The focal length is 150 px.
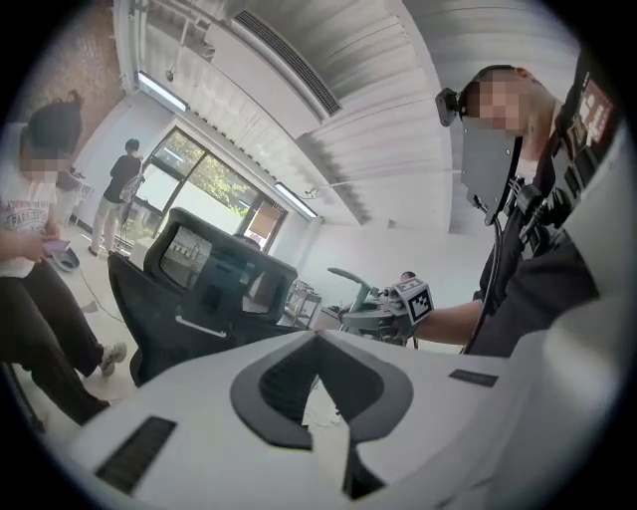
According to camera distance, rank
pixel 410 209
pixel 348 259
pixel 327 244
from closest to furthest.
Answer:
1. pixel 410 209
2. pixel 348 259
3. pixel 327 244

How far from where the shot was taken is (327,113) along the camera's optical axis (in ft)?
4.67

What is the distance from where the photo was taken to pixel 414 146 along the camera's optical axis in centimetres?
171.5

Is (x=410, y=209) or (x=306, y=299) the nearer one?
(x=410, y=209)

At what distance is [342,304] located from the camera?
12.508 feet

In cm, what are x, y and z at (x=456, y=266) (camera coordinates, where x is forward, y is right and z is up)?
(256.8, 289.3, -33.6)

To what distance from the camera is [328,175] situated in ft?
9.94

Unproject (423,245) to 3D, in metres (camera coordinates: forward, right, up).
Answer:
(3.162, 2.423, 0.127)

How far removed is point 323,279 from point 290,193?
2604 mm

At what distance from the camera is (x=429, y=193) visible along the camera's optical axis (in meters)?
2.39

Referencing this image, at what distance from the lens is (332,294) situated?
408.8 cm

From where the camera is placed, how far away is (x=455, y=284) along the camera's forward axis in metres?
2.47

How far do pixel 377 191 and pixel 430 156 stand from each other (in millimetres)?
1377

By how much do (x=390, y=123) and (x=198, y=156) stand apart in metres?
4.42

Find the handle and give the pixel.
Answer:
(348,277)

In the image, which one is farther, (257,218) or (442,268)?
(257,218)

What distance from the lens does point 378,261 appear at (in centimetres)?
369.6

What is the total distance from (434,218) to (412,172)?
56.88 inches
